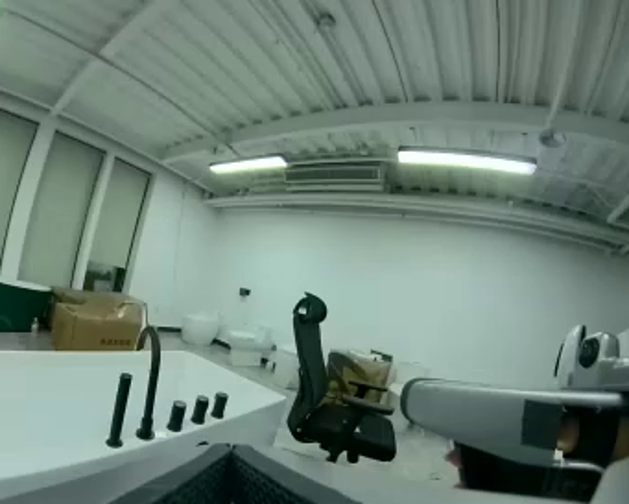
Q1. What is the distance between the camera and the surface at (288, 279) (feet)? Format: JSON
A1. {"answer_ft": 14}

Q2. Find the depth of the surface at (187, 187). (Unit: feet) Format: JSON
A2. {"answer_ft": 15}

Q3. depth from camera for the surface at (52, 477)
(Unit: feet) Format: JSON
A3. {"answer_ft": 1}

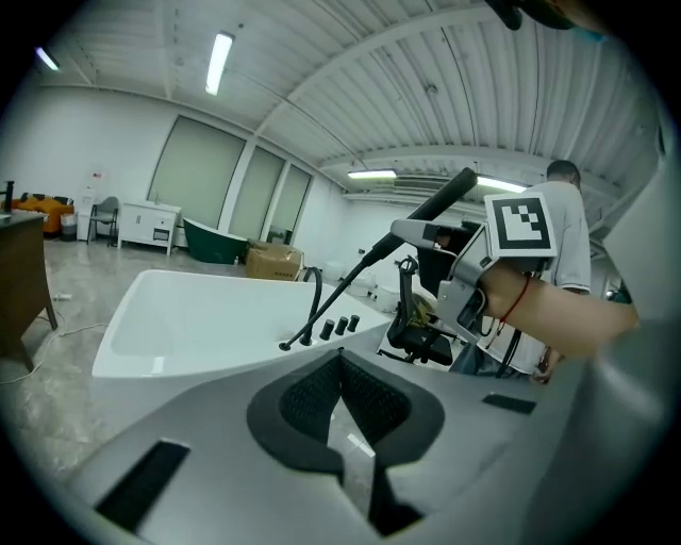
Q4. What is the distance between the camera and the surface at (318, 221) (feet)? Format: JSON
A4. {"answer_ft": 15}

Q5. Find the depth of the surface at (336, 260). (Unit: feet) Format: JSON
A5. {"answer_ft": 17}

Q6. depth from camera for the surface at (455, 214)
(Unit: feet) Format: JSON
A6. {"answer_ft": 10}

